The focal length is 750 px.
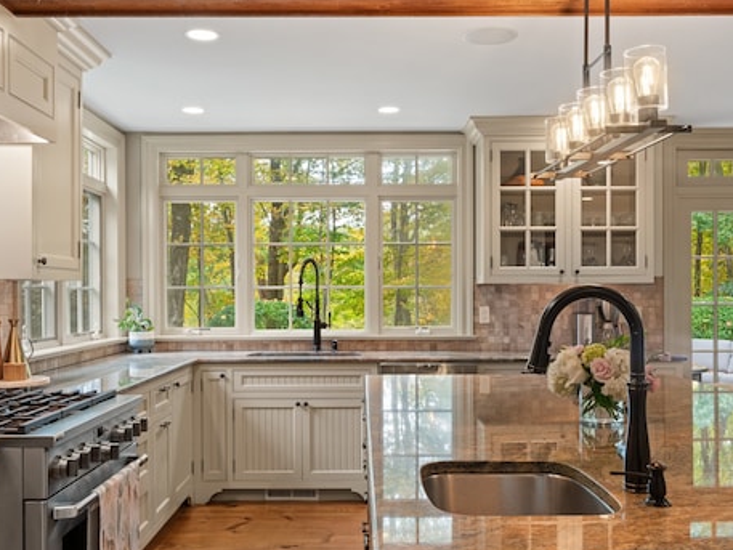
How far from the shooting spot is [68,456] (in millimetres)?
2232

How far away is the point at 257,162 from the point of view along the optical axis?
524 centimetres

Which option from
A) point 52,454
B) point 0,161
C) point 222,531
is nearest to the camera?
point 52,454

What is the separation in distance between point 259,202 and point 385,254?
96cm

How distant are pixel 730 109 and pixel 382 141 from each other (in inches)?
86.1

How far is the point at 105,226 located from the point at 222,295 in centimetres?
90

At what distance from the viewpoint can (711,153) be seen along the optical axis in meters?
5.19

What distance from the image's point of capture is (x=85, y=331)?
4.65m

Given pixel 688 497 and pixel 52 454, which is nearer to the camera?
pixel 688 497

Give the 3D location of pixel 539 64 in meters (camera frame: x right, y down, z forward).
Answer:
(0.85, -1.04, 3.72)

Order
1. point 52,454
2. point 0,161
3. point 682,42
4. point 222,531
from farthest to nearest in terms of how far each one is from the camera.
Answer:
1. point 222,531
2. point 682,42
3. point 0,161
4. point 52,454

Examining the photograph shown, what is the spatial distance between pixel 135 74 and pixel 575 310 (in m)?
3.10

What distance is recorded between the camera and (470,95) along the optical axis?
4.25 m

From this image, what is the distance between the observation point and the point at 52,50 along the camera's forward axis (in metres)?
2.92

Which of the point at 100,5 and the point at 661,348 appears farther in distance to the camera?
the point at 661,348

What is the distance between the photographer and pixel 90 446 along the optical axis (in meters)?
2.40

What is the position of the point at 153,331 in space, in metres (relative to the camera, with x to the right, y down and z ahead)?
(-1.43, 0.38, 5.00)

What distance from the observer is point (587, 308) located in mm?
4973

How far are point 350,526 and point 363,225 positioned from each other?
209cm

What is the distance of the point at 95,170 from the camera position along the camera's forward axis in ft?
16.0

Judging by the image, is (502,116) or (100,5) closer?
(100,5)

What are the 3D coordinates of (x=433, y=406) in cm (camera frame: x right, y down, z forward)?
(22, 43, 244)

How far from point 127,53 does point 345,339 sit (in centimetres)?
241
